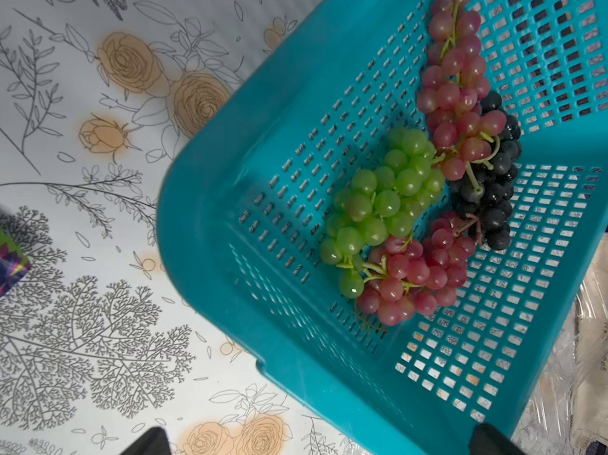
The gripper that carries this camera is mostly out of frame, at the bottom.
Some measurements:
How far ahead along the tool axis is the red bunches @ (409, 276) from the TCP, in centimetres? 15.2 centimetres
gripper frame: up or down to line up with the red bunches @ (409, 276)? down
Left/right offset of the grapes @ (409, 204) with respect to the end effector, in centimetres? 7.1 centimetres right
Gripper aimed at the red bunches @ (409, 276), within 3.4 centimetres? no
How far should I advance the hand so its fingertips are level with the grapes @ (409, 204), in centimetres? 16.5 centimetres
